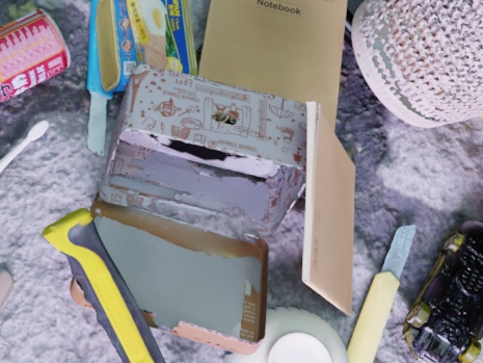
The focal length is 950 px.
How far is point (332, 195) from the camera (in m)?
0.855
